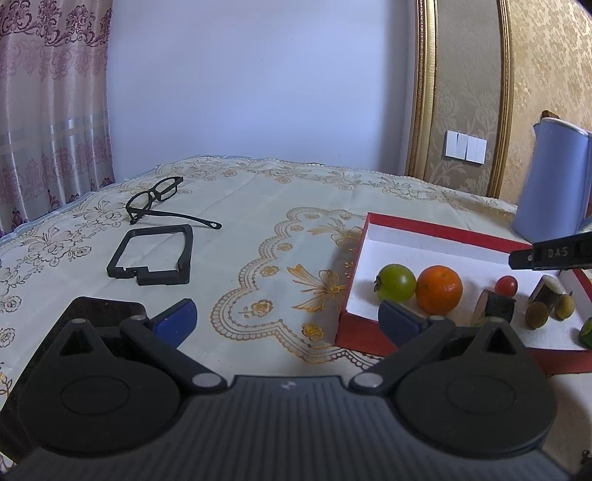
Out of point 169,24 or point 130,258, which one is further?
point 169,24

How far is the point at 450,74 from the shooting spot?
2.266ft

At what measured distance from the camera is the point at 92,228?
331 millimetres

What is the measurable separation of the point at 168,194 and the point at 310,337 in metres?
0.377

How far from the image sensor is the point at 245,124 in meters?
0.931

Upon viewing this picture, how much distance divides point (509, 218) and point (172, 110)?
3.706ft

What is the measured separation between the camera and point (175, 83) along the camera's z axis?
0.881m

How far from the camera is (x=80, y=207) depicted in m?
0.409

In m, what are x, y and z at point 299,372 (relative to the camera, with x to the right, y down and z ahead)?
(0.007, 0.089, 0.164)

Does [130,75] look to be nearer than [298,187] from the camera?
No

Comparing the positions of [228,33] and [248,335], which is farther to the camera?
[228,33]

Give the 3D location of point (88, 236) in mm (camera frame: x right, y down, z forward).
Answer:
(-274, 3, 307)

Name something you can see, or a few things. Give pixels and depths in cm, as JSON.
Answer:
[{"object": "dark phone", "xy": [100, 311], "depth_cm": 18.3}, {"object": "tray", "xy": [437, 229], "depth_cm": 30.4}, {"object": "red tomato", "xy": [506, 286], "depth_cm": 20.8}]

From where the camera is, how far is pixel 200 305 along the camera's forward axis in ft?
0.717

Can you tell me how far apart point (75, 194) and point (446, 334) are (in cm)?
127.9

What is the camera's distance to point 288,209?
0.413 m

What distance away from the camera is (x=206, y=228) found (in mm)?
345
